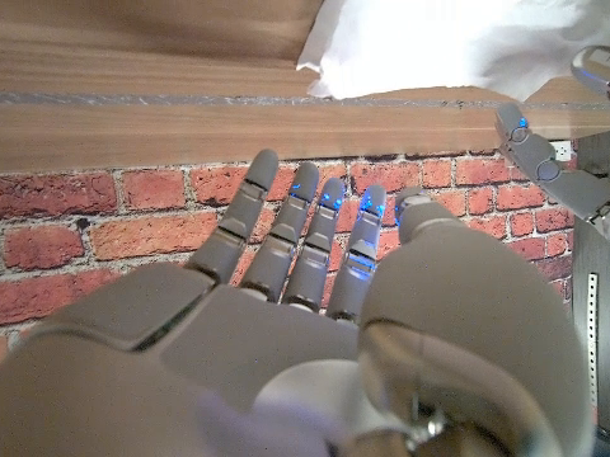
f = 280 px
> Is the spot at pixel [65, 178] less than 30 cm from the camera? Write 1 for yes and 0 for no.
0
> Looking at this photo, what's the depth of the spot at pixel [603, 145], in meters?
approx. 1.482 m
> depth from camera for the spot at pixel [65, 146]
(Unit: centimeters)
approx. 33.3 cm
